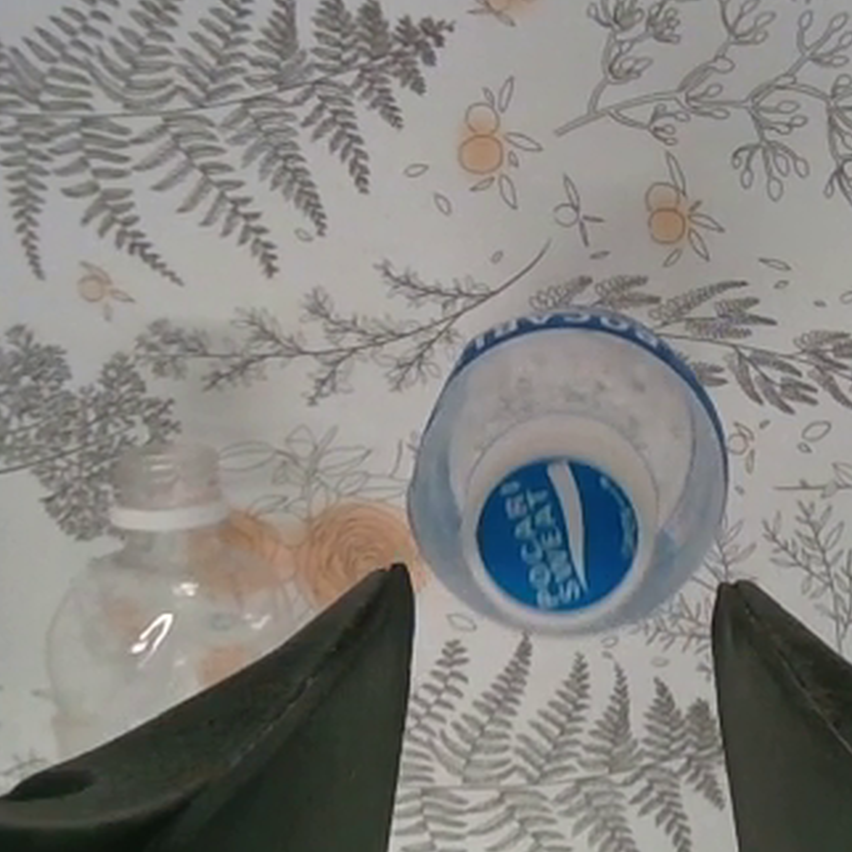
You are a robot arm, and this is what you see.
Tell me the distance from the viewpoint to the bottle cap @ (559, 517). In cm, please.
15.6 cm
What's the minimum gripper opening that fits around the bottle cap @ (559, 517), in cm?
2.8 cm
